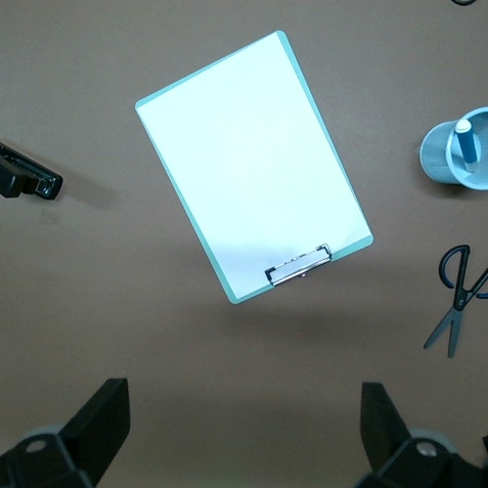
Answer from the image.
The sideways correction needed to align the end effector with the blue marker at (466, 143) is 0.230 m to the right.
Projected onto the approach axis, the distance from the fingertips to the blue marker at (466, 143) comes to 0.298 m.
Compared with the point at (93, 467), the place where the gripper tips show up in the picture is higher.
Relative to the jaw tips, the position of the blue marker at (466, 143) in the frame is higher.
